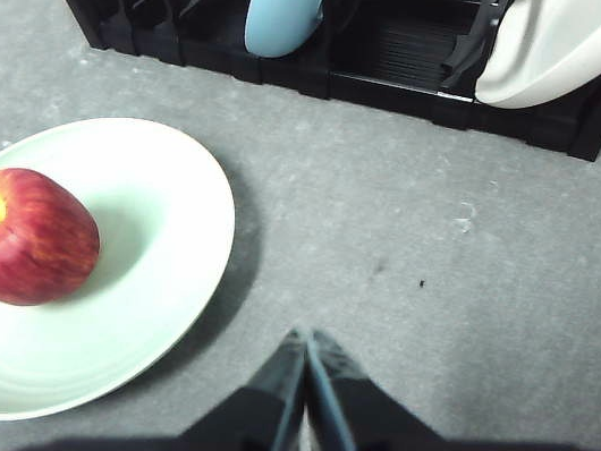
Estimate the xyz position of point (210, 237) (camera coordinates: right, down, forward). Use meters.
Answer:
(-0.052, 0.007, 0.298)

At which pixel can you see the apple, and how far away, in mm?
[18,235], 244 mm

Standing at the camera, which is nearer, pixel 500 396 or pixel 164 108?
pixel 500 396

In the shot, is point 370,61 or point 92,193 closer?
point 92,193

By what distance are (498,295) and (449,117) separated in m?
0.126

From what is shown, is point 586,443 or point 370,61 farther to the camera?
point 370,61

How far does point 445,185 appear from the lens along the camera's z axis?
314mm

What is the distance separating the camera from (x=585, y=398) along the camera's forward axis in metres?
0.234

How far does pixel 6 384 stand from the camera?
264 millimetres

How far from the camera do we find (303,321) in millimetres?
275

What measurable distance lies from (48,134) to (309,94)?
0.178 metres

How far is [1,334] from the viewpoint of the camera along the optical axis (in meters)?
0.285

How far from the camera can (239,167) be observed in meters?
0.345

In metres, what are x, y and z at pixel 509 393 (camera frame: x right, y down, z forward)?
(0.099, 0.080, 0.239)

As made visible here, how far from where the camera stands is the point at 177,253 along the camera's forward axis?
11.89 inches

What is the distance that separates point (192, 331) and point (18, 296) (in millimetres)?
87

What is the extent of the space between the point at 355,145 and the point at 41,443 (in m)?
0.248

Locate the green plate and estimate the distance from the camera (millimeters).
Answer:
[152,209], 323 millimeters

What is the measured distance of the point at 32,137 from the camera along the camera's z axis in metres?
0.342
